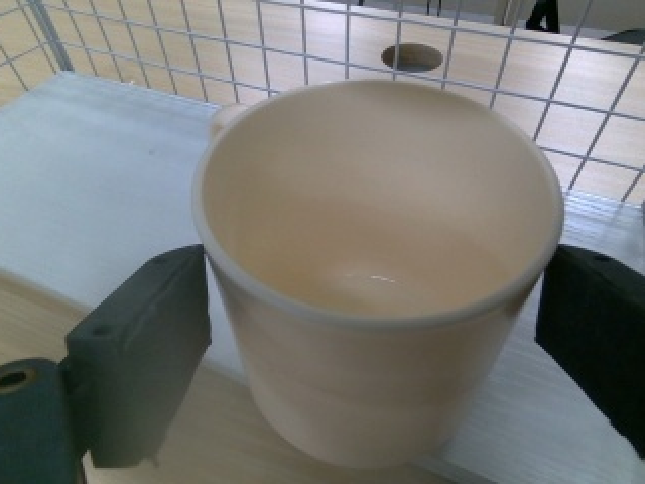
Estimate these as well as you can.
So how far away from us is the spot at (152, 357) in this picture?
7.4 cm
Give a pixel on the cream mug, and its distance along the optical axis in centimetres. If it isn't there, say "absent".
(375, 263), 17.3 cm
distance from camera to the spot at (31, 184)?
24.8 cm
